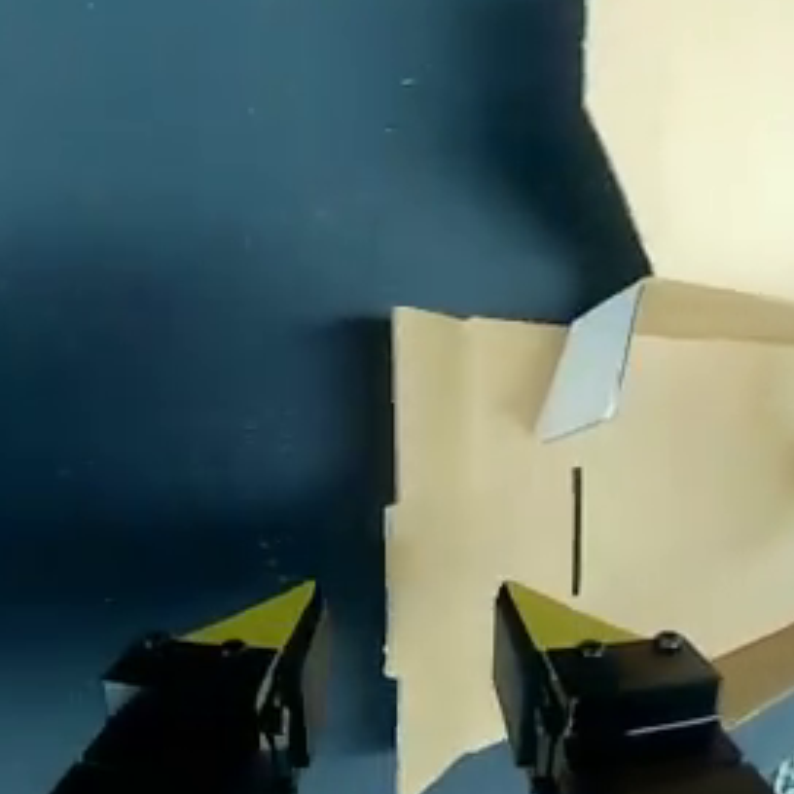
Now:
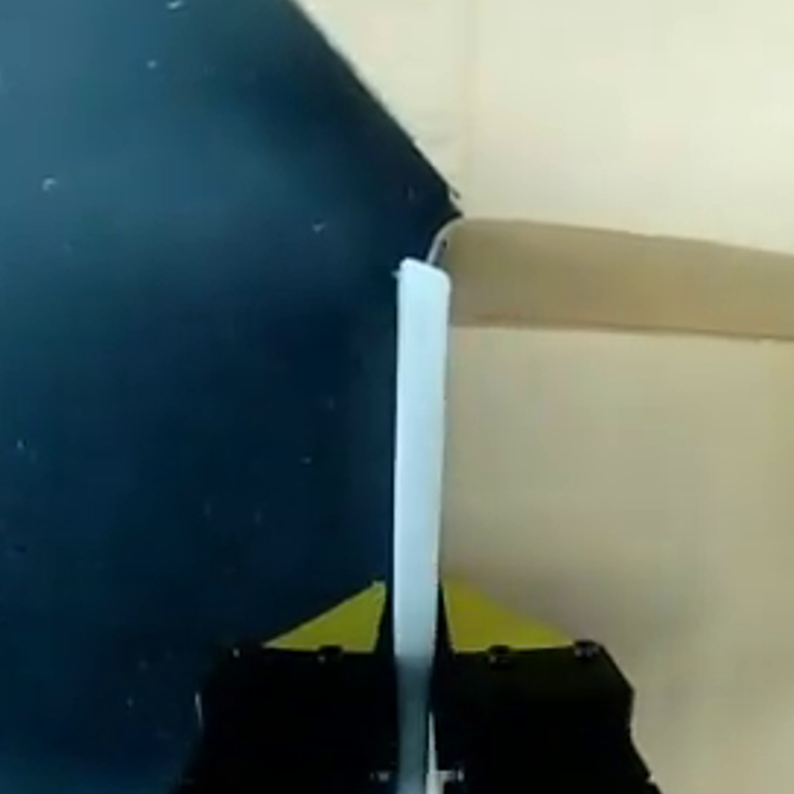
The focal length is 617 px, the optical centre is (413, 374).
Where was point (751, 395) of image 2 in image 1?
[721, 368]
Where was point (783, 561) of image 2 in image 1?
[740, 466]
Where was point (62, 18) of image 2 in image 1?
[301, 66]
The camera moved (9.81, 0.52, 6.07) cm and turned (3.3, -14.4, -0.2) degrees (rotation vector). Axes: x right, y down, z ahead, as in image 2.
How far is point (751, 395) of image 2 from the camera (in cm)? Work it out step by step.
Same point in image 1: (721, 368)
Lens distortion: too large to triangulate
Depth ≈ 12.7 cm
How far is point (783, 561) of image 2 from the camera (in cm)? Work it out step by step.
Same point in image 1: (740, 466)
Lens distortion: too large to triangulate
Depth ≈ 12.3 cm
